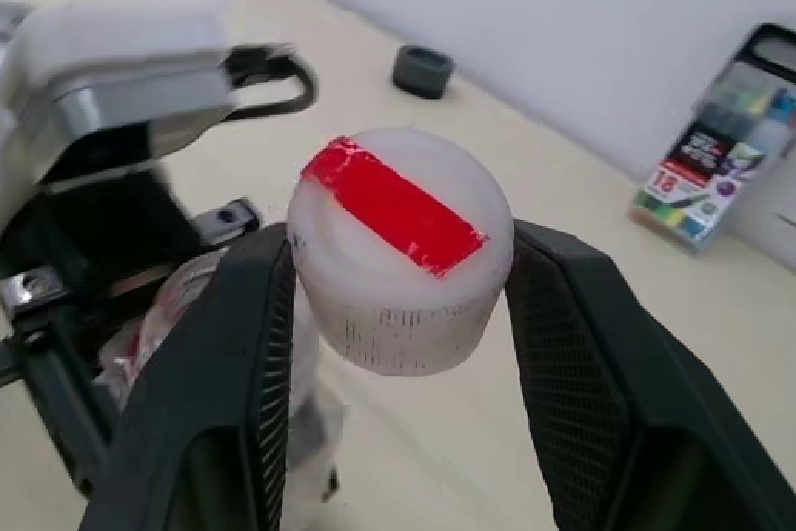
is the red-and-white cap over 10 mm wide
Yes
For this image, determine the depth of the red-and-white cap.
86 mm
